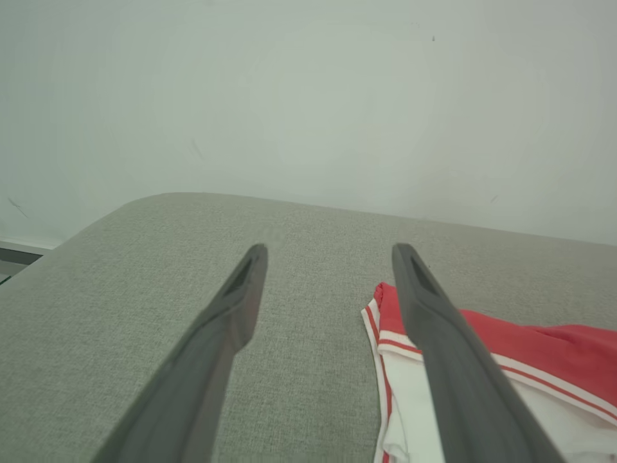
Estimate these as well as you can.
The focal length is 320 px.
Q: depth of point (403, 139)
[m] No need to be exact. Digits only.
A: 0.56
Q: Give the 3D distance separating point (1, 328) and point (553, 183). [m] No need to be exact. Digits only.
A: 0.79
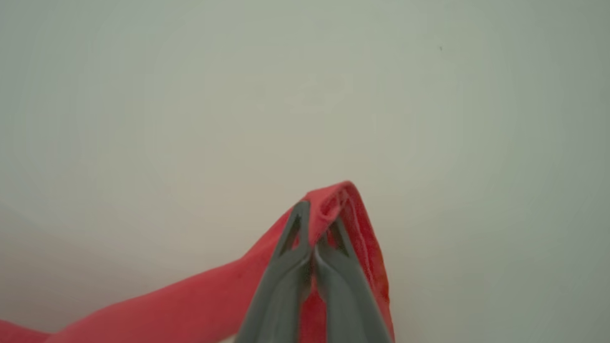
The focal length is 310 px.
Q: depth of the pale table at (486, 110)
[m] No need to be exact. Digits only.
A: 0.23
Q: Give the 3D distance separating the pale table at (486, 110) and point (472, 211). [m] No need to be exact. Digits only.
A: 0.08
